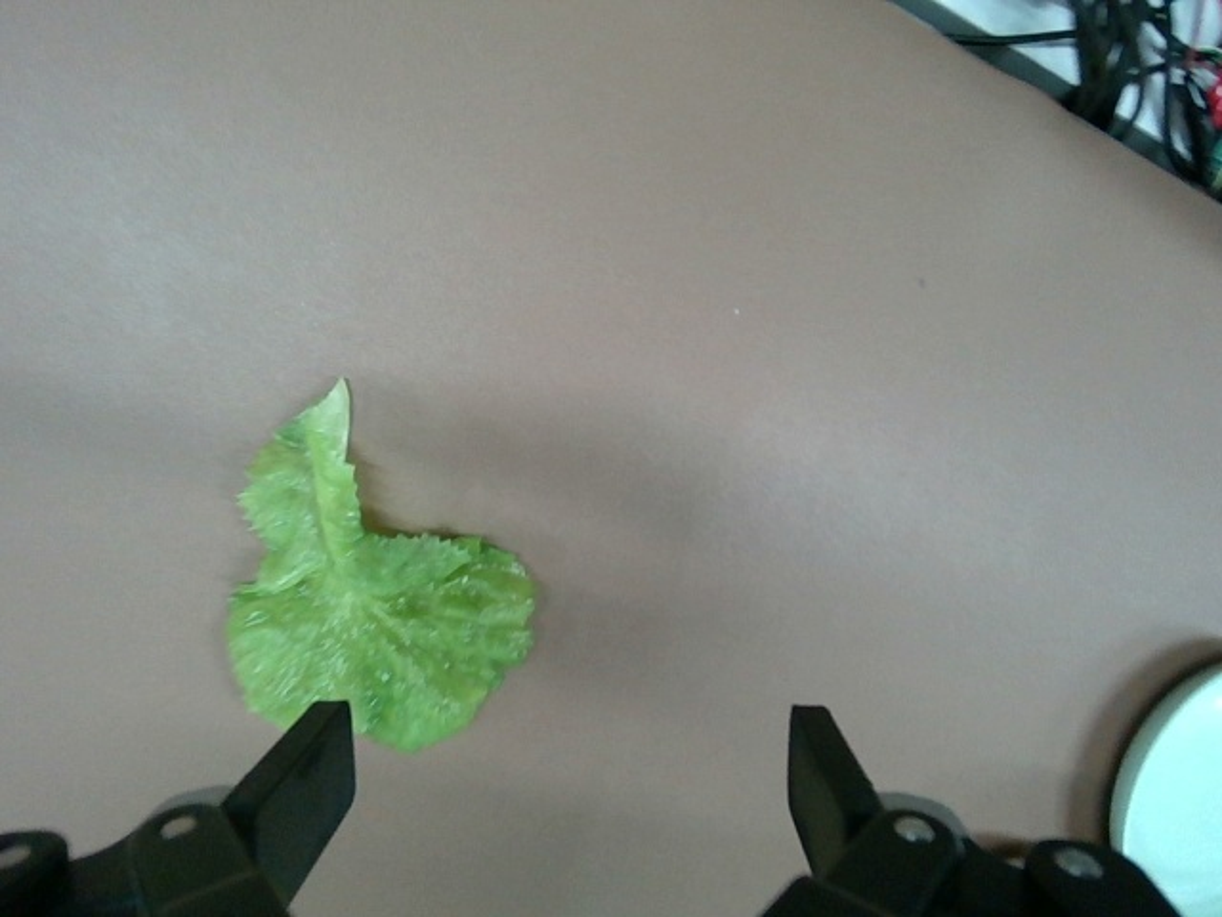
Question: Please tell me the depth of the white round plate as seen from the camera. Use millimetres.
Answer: About 477 mm.

